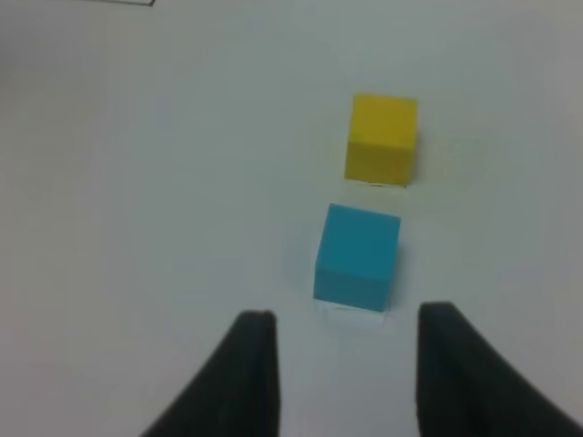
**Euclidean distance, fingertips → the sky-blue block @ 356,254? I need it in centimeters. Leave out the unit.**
24.7

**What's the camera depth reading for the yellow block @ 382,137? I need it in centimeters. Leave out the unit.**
41.3

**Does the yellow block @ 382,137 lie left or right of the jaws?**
right

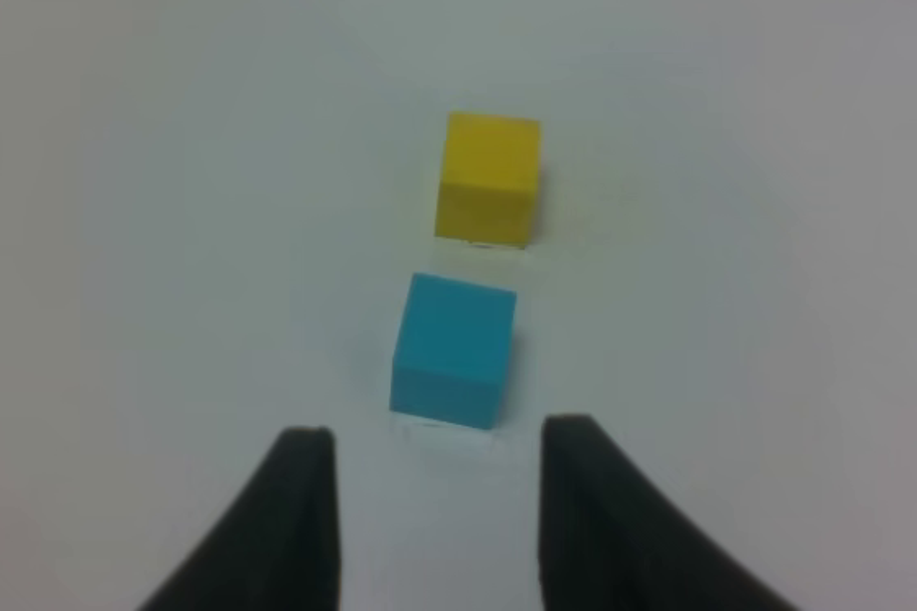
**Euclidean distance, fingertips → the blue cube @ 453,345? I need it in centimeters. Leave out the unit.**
24.8

